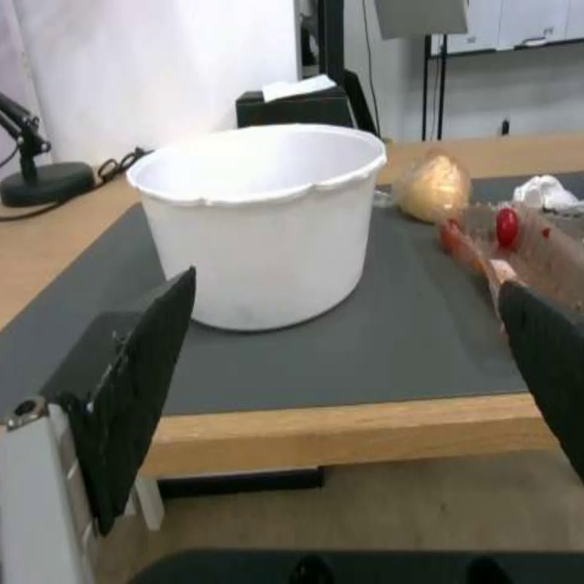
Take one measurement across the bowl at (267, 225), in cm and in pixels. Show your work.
Real span: about 18.0 cm
Endpoints: (158, 251), (373, 201)
Apparent span = sqrt((373 - 158)^2 + (251 - 201)^2) = 221 px
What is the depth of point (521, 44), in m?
2.619
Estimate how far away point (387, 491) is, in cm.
112.3
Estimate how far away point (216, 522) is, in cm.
110.1
